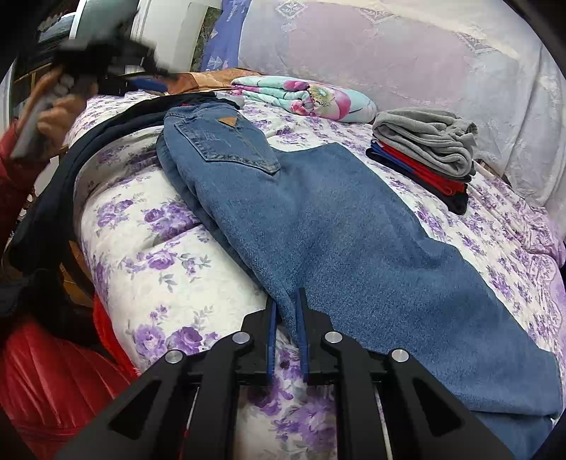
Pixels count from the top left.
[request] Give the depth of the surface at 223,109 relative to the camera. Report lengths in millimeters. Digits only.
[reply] 268
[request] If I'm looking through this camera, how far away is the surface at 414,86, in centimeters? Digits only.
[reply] 57.2
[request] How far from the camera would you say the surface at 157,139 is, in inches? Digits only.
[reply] 9.1
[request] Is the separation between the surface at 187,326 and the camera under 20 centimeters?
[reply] Yes
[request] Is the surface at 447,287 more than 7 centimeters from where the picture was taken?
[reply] Yes
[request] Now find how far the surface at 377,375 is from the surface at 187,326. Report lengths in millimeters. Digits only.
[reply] 90
